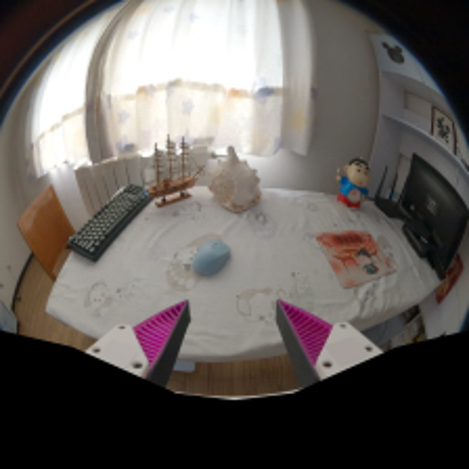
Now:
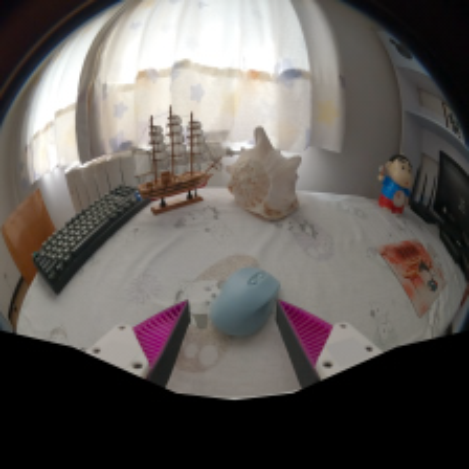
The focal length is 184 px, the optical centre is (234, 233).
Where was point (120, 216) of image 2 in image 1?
[135, 209]
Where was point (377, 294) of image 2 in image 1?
[301, 263]
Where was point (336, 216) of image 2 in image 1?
[287, 209]
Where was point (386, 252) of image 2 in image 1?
[322, 237]
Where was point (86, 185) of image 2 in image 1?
[95, 180]
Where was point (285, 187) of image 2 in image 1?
[246, 189]
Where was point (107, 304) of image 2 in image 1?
[134, 262]
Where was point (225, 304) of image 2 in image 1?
[199, 257]
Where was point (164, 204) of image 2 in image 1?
[164, 200]
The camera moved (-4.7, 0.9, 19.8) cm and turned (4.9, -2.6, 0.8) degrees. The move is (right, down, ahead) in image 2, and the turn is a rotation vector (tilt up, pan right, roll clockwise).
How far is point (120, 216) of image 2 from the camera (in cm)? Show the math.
Match in image 1: (135, 209)
Lens distortion: too large to triangulate
Depth ≈ 33.7 cm
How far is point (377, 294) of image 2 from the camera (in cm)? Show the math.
Match in image 1: (301, 263)
Lens distortion: too large to triangulate
Depth ≈ 21.6 cm
